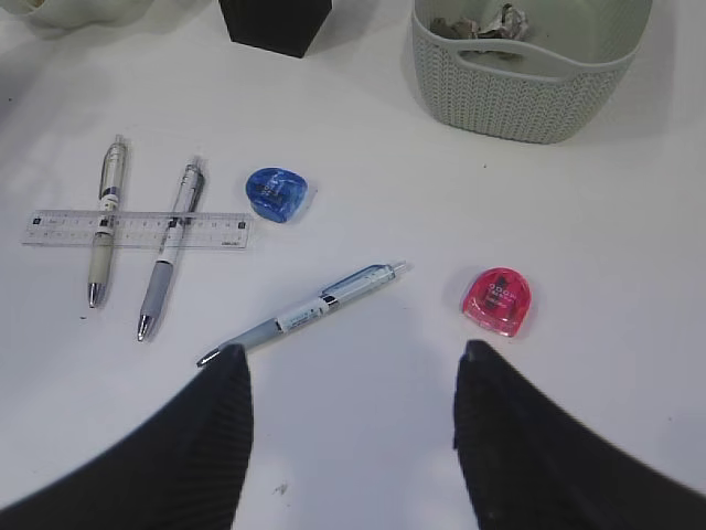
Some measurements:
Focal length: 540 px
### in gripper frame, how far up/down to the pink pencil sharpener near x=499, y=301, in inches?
Down 3.9 in.

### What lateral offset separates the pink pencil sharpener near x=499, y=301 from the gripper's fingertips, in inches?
Right 3.8 in.

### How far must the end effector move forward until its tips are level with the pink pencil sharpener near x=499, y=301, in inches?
About 7.5 in.

